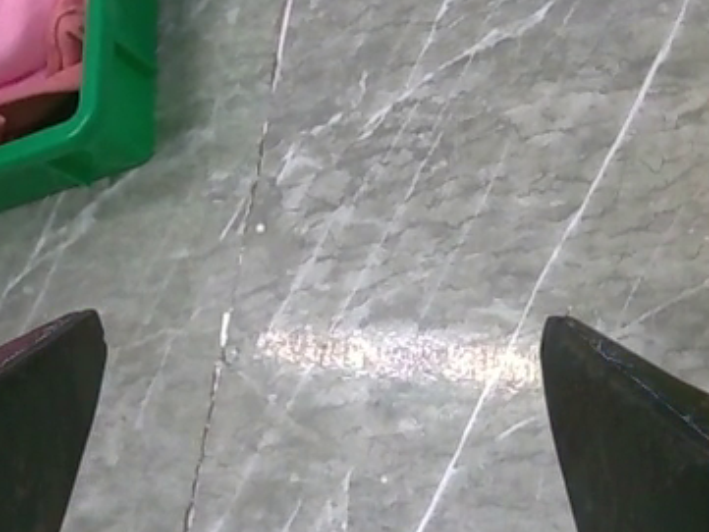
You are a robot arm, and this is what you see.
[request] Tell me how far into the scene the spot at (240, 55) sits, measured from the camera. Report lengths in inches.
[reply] 16.6
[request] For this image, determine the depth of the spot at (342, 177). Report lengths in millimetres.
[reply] 369
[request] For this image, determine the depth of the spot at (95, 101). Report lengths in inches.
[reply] 14.6
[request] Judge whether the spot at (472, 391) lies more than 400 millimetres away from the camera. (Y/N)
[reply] N
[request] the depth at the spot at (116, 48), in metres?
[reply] 0.402
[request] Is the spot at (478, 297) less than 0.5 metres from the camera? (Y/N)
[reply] Y
